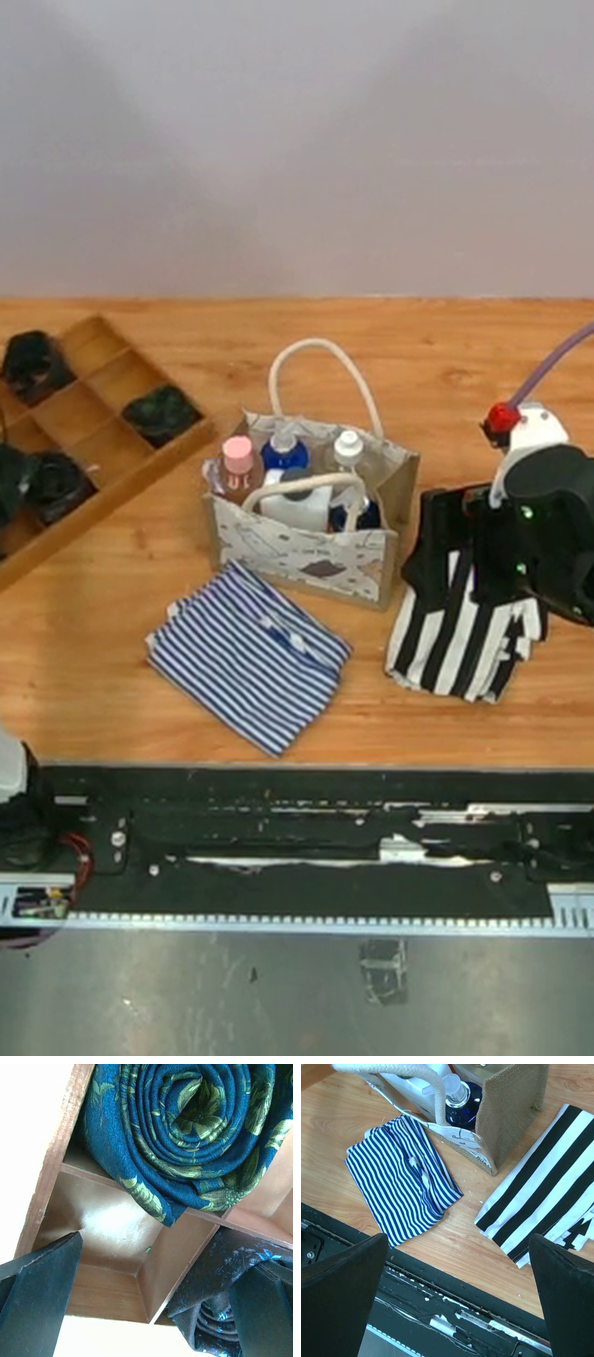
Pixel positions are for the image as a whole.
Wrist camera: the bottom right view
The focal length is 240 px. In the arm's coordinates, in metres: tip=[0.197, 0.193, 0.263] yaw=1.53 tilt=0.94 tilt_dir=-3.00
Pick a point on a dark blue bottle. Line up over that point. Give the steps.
Dark blue bottle: at (461, 1097)
Where the gripper would land: (499, 1228)
Gap right in the picture ≈ -0.020 m
Gap up in the picture ≈ 0.135 m
Picture right, in the arm's axes = (cos(yaw), sin(yaw)) = (cos(1.53), sin(1.53)) = (0.041, 0.999)
Picture up, in the arm's axes = (-sin(yaw), cos(yaw)) = (-0.999, 0.041)
Move = gap right × picture right + gap up × picture up = -0.020 × (0.041, 0.999) + 0.135 × (-0.999, 0.041) = (-0.136, -0.014) m
Goal = tip + move = (0.197, 0.193) + (-0.136, -0.014) = (0.061, 0.179) m
Distance to move = √((-0.136)² + (-0.014)²) = 0.137 m
Lined up before moving (within 0.02 m)? 0.137 ≥ 0.02, so no
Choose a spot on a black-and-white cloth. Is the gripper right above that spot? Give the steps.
Black-and-white cloth: at (567, 1180)
Where the gripper would land: (499, 1228)
Gap right in the picture ≈ 0.101 m
Gap up in the picture ≈ 0.070 m
Picture right, in the arm's axes = (cos(yaw), sin(yaw)) = (cos(1.53), sin(1.53)) = (0.041, 0.999)
Picture up, in the arm's axes = (-sin(yaw), cos(yaw)) = (-0.999, 0.041)
Move = gap right × picture right + gap up × picture up = 0.101 × (0.041, 0.999) + 0.070 × (-0.999, 0.041) = (-0.066, 0.104) m
Goal = tip + move = (0.197, 0.193) + (-0.066, 0.104) = (0.131, 0.297) m
Distance to move = √((-0.066)² + 0.104²) = 0.123 m
Lined up (within 0.02 m)? 0.123 ≥ 0.02, so no
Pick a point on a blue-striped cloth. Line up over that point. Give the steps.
Blue-striped cloth: at (403, 1180)
Where the gripper would land: (499, 1228)
Gap right in the picture ≈ -0.166 m
Gap up in the picture ≈ 0.080 m
Picture right, in the arm's axes = (cos(yaw), sin(yaw)) = (cos(1.53), sin(1.53)) = (0.041, 0.999)
Picture up, in the arm's axes = (-sin(yaw), cos(yaw)) = (-0.999, 0.041)
Move = gap right × picture right + gap up × picture up = -0.166 × (0.041, 0.999) + 0.080 × (-0.999, 0.041) = (-0.087, -0.163) m
Goal = tip + move = (0.197, 0.193) + (-0.087, -0.163) = (0.110, 0.030) m
Distance to move = √((-0.087)² + (-0.163)²) = 0.185 m
Lined up before moving (within 0.02 m)? 0.185 ≥ 0.02, so no
